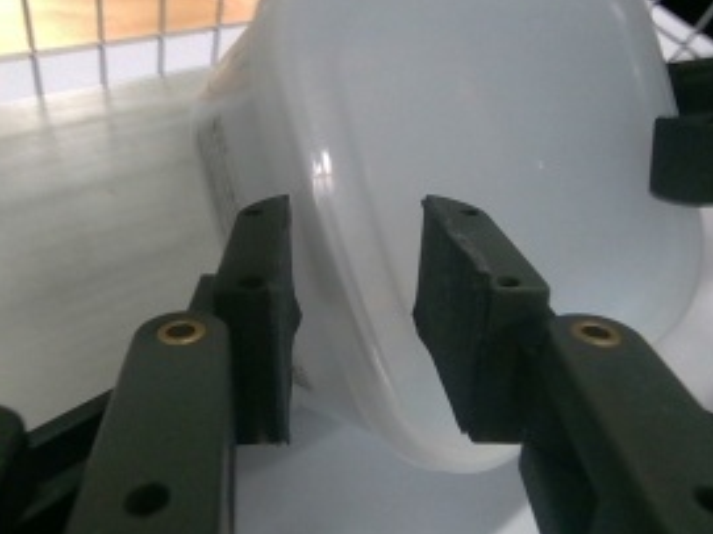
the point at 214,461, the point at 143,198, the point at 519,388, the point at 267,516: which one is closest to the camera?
the point at 214,461

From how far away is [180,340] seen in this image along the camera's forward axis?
0.239 ft

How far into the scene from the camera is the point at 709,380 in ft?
0.781

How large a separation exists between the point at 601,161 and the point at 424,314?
90mm

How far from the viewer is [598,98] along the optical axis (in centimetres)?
16.7

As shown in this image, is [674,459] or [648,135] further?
[648,135]

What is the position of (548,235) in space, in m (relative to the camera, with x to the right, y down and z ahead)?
(0.051, -0.009, 0.158)

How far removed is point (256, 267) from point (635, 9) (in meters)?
0.150

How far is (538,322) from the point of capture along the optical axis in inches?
3.16

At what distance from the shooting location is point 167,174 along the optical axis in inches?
8.02

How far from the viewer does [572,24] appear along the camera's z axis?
0.165 metres

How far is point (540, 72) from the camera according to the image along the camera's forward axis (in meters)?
0.161

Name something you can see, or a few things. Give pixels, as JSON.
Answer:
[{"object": "translucent white plastic container", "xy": [472, 143]}]

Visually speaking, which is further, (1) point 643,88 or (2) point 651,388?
(1) point 643,88

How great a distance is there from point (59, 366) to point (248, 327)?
0.097 meters

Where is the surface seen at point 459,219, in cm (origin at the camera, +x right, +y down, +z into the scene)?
(1.7, -0.8, 9.9)

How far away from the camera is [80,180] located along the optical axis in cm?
19.1

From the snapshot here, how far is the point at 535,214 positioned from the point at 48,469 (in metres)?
0.129
